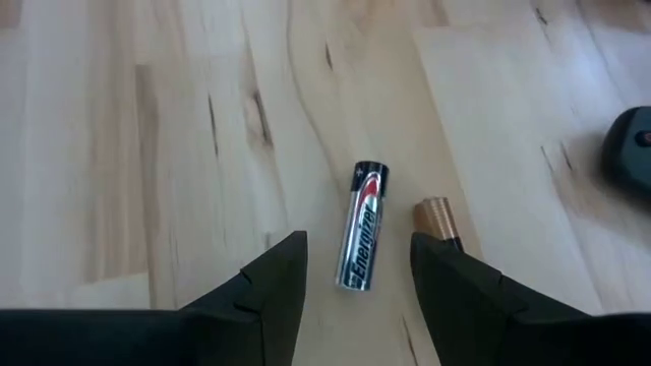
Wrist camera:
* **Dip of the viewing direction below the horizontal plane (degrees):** 74
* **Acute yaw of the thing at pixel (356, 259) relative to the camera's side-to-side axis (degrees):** 80
